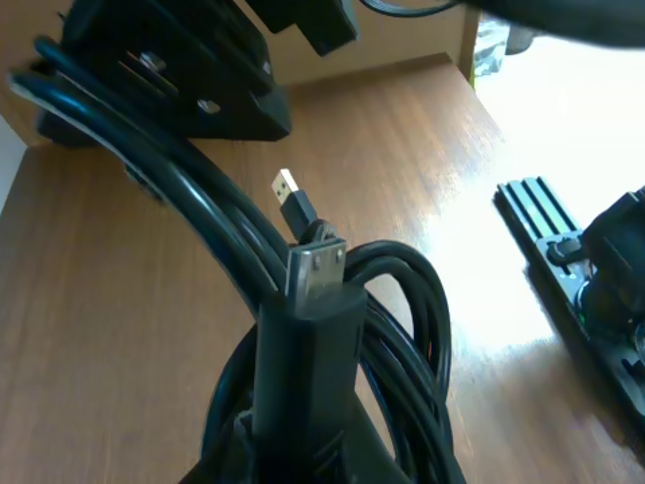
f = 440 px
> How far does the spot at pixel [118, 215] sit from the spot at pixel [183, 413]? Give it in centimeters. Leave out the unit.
34.1
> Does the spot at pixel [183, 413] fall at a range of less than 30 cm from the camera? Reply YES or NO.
NO
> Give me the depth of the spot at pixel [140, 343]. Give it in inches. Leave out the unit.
20.5
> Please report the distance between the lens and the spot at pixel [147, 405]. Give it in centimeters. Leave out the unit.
47.3
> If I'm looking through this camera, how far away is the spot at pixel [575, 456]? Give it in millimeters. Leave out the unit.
391
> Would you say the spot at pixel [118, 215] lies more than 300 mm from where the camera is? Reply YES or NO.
YES
